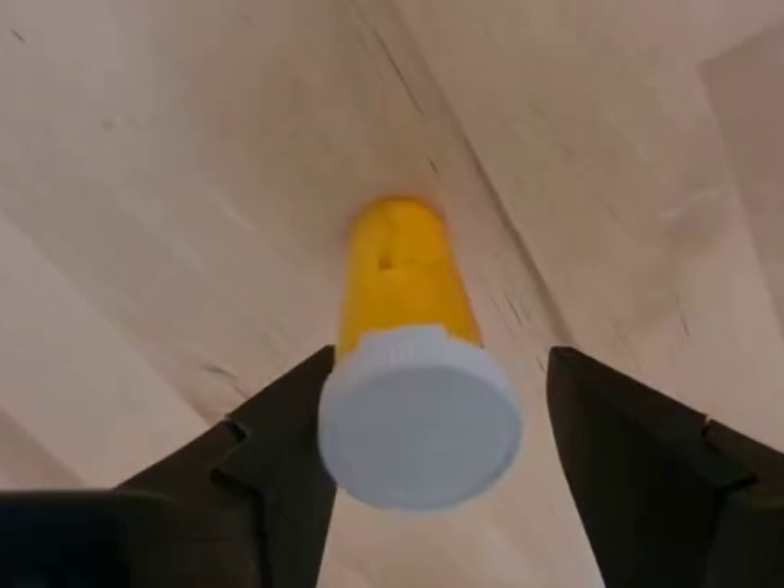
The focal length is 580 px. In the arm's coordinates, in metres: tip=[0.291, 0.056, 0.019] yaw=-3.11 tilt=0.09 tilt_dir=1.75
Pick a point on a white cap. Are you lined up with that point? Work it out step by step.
White cap: at (422, 425)
Going straight down, the gripper lands at: (456, 365)
Gap right in the image ≈ -0.008 m
Gap up in the image ≈ 0.016 m, ignoring height (the point only appears below the landing spot because of the viewpoint)
Image right, in the arm's axes = (cos(yaw), sin(yaw)) = (cos(-3.11), sin(-3.11)) = (-1.000, -0.032)
Image up, in the arm's axes = (-sin(yaw), cos(yaw)) = (0.032, -1.000)
Move = gap right · image right + gap up · image up = -0.008 · (-1.000, -0.032) + 0.016 · (0.032, -1.000) = (0.009, -0.016) m
Goal = tip + move = (0.291, 0.056) + (0.009, -0.016) = (0.300, 0.040) m
Distance to move = √(0.009² + (-0.016)²) = 0.018 m
Lined up (within 0.02 m)? 0.018 < 0.02, so yes
